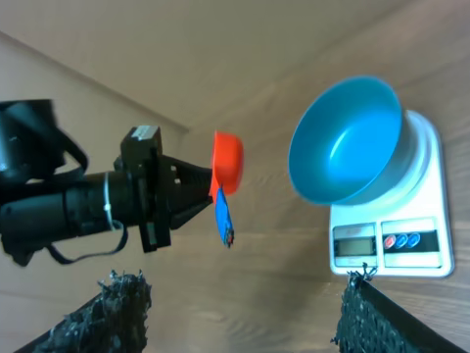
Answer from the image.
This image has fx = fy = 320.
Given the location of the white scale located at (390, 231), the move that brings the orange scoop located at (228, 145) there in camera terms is 7 in right, 4 in down and 3 in forward.
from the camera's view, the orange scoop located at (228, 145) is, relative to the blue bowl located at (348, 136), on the left.
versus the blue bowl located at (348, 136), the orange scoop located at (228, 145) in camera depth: closer
